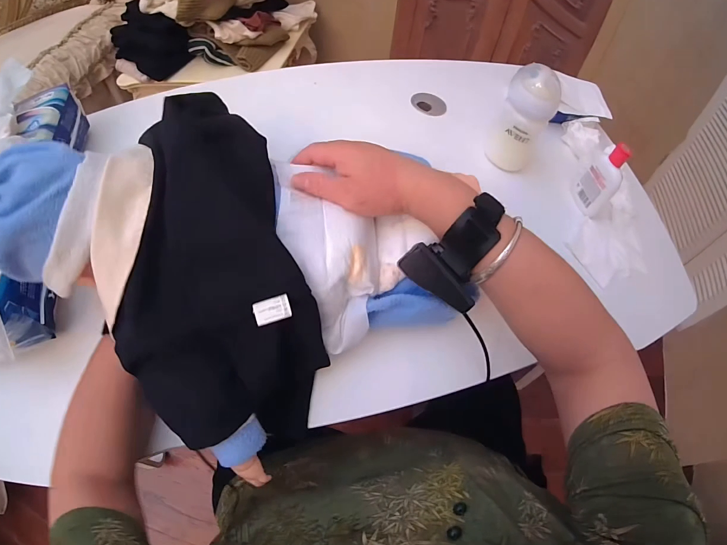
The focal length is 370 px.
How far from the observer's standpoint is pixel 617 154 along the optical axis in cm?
38.5

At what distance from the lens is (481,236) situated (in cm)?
26.6

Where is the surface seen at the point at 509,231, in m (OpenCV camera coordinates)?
(0.114, -0.031, 0.267)

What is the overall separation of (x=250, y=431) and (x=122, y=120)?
0.534m

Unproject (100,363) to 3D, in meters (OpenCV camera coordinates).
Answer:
(-0.218, 0.079, 0.242)

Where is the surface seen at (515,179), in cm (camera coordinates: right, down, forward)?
(23.1, -13.7, 50.1)

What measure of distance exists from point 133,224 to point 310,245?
133mm

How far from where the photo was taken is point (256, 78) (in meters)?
0.542

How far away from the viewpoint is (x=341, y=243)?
11.41 inches

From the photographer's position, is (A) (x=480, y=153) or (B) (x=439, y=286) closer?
(B) (x=439, y=286)

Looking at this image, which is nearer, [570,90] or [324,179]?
[324,179]

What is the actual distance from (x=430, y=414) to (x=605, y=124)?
163.5 cm

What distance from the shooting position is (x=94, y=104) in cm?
102.0

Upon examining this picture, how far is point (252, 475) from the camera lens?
0.832ft

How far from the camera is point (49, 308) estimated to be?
0.288 meters

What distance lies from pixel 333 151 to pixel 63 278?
25.0 cm

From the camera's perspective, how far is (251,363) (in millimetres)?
255

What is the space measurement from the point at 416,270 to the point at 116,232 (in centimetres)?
23.5

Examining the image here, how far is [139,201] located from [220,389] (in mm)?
147

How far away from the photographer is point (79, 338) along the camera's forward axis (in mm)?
323

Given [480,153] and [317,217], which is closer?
[317,217]
